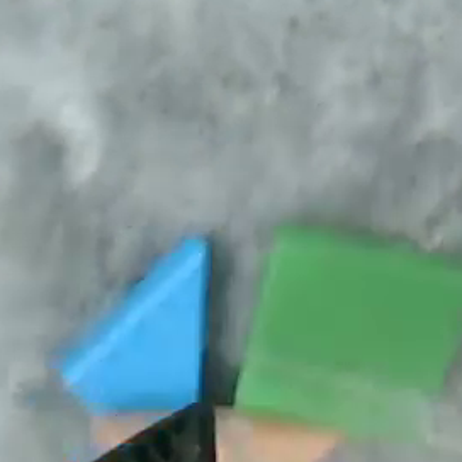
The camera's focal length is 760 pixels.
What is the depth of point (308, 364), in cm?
13.5
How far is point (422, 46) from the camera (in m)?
0.121
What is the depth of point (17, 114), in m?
0.125
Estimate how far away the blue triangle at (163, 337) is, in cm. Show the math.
Actual span: about 2.1 cm
Edges: (125, 299), (205, 380)
Span in the image = sqrt((205 - 125)^2 + (380 - 299)^2) = 114 px
Depth = focal length * actual span / span in the image = 760 * 2.1 / 114 = 14.0 cm
